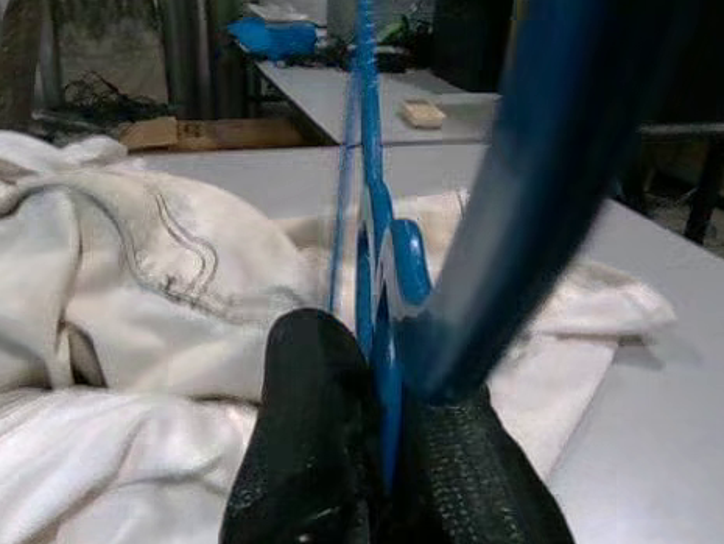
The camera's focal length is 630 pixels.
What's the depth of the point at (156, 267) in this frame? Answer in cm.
25.0
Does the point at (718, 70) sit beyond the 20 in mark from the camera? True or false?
true
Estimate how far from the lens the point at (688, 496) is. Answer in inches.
10.8
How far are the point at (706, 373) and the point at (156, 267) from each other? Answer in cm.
29.6
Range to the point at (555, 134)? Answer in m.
0.051
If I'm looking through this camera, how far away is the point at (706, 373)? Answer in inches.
14.1
